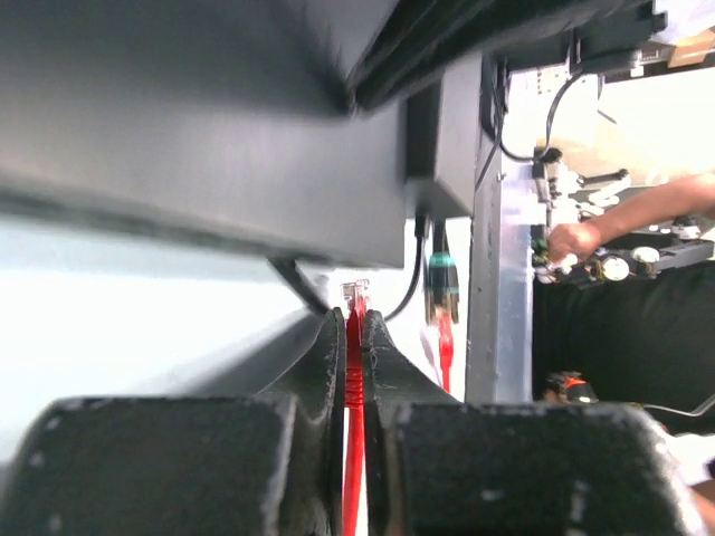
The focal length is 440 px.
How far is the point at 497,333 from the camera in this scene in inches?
18.72

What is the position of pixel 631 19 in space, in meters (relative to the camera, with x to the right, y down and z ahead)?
(0.218, -0.203, 0.349)

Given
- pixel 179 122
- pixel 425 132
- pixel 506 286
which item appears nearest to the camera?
pixel 179 122

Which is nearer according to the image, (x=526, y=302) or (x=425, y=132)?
(x=425, y=132)

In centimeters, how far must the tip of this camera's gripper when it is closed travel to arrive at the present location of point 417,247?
7.0

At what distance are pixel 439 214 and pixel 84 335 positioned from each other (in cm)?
15.4

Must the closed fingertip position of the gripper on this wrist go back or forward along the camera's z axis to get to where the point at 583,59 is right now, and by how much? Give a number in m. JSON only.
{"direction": "forward", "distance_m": 0.240}

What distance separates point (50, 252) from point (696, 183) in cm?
106.3

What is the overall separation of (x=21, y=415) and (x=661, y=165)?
14.302 feet

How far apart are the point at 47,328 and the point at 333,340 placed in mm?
63

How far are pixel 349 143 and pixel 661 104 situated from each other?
14.441 feet

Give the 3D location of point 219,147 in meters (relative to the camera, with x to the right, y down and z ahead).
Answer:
(-0.023, -0.020, 0.072)

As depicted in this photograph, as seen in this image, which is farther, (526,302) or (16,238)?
(526,302)

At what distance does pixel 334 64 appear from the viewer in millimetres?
105

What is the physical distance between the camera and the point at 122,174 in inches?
2.26

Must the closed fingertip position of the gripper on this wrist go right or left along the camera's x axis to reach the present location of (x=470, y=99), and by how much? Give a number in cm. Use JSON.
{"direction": "right", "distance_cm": 5.0}

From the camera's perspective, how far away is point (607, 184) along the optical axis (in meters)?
2.368

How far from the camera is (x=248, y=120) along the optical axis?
0.078 metres

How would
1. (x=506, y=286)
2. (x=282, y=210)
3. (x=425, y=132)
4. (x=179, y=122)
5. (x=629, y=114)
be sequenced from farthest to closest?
(x=629, y=114) → (x=506, y=286) → (x=425, y=132) → (x=282, y=210) → (x=179, y=122)

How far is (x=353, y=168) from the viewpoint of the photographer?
4.58 inches

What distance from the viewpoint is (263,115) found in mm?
82

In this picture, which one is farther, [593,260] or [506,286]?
[593,260]

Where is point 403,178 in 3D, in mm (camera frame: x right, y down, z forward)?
(15, -32, 151)

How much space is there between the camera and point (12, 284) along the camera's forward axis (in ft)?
0.222

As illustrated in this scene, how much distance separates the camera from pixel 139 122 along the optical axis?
0.194 feet

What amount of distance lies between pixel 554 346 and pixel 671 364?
197 mm

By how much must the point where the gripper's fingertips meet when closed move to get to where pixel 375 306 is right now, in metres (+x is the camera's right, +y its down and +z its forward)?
(0.008, -0.002, 0.045)
